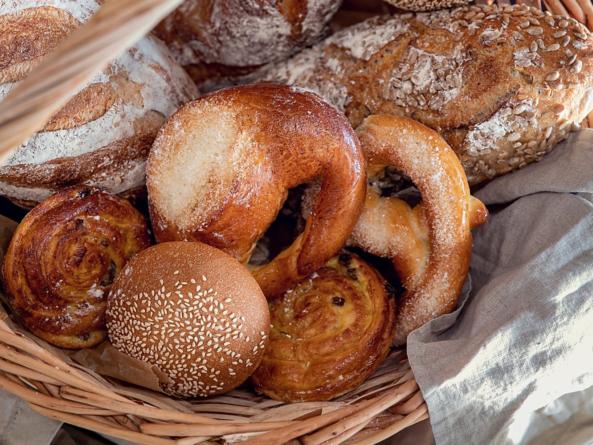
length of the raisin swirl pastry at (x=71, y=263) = 4 inches
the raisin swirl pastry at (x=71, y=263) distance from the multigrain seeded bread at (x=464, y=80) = 10 inches
